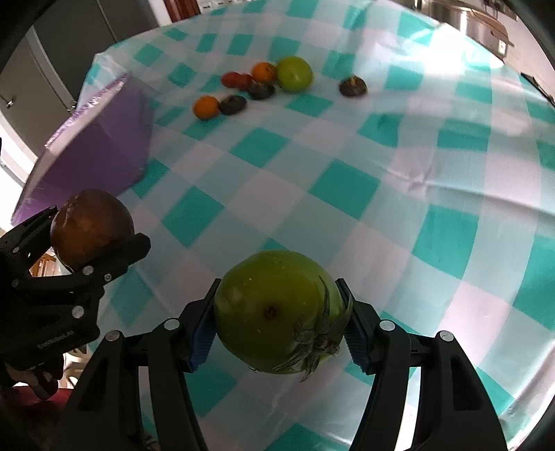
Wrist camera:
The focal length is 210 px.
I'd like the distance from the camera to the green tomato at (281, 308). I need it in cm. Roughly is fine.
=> That's 8 centimeters.
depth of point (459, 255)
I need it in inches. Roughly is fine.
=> Depth: 5 inches.
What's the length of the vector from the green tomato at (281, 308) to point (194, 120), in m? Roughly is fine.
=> About 0.32 meters apart.
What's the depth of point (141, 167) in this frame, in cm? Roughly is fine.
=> Depth: 25 centimeters.
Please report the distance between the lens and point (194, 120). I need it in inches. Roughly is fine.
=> Roughly 12 inches from the viewpoint.
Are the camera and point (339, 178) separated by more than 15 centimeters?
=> yes
